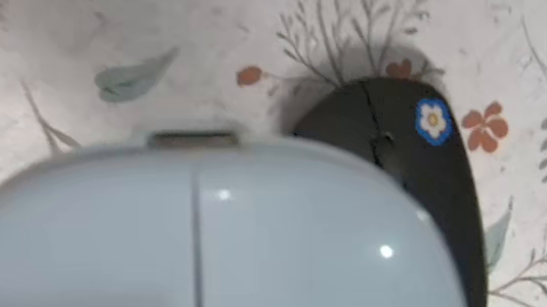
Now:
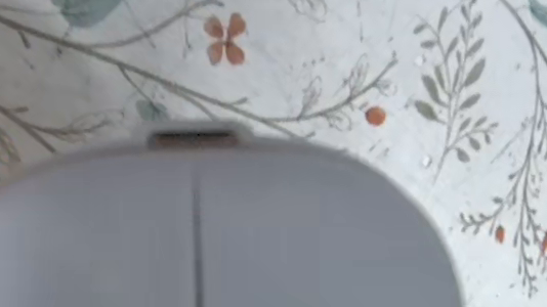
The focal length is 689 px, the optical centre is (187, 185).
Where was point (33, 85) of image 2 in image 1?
out of view
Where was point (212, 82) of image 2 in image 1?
out of view
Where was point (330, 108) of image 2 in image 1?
out of view
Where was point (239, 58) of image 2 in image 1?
out of view
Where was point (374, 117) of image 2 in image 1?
out of view
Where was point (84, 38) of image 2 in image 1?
out of view
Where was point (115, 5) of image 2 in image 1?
out of view
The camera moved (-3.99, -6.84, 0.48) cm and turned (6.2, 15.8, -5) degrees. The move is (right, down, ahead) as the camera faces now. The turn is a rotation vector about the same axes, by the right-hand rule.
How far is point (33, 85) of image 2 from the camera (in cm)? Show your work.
Match in image 1: out of view, so can't triangulate
Depth by eye ≈ 16.5 cm
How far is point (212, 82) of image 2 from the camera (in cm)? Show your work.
Match in image 1: out of view, so can't triangulate
Depth by eye ≈ 18.6 cm
